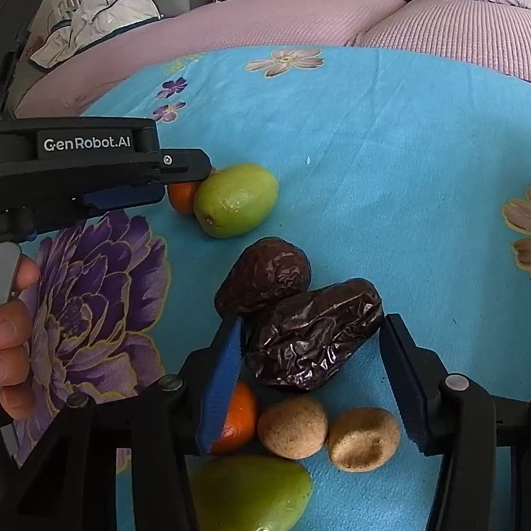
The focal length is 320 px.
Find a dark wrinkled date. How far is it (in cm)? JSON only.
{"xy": [300, 341], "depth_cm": 10.7}
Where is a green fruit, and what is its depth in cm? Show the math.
Pixel: (236, 198)
Edges: (198, 219), (276, 180)
Span in pixels = √((276 - 198)² + (219 - 180)²) = 87 px
Real span ≈ 4.9 cm
Depth = focal length · real span / span in pixels = 320 · 4.9 / 87 = 18.0 cm
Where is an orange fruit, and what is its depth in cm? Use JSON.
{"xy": [239, 426], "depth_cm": 9.7}
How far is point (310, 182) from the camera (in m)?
0.196
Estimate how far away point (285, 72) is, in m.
0.301
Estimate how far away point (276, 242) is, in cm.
14.1
